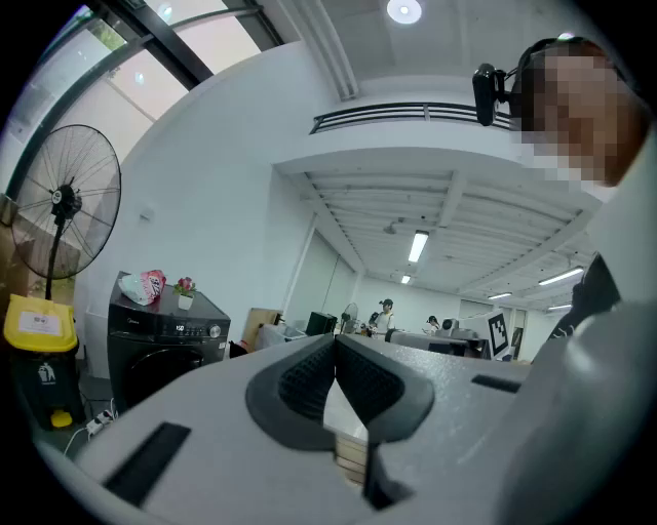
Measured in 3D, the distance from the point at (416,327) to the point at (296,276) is 4693mm.
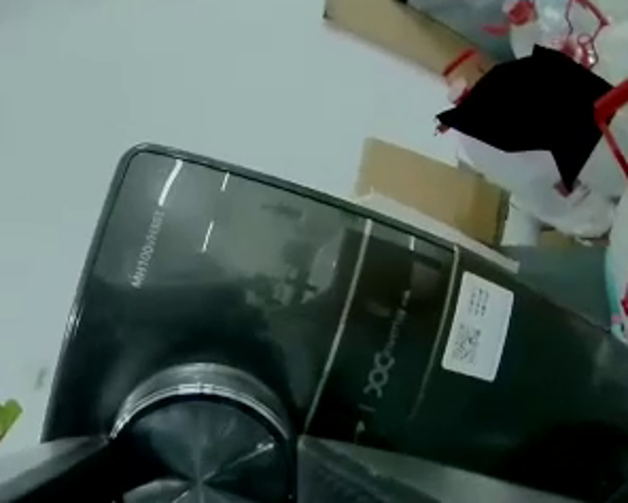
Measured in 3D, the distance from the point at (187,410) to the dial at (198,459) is 17mm.
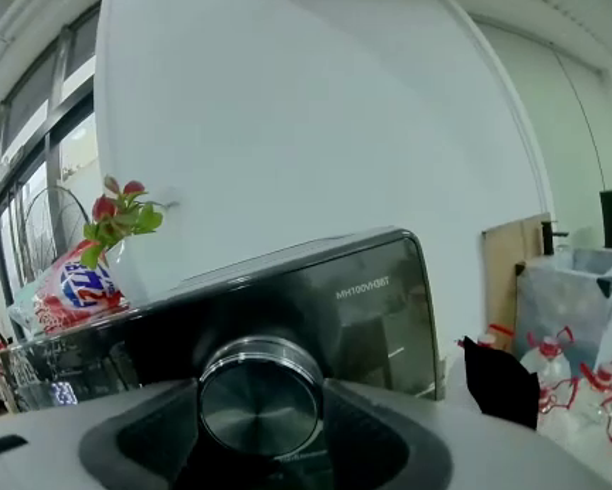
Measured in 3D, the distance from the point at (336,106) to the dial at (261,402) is 1047mm.
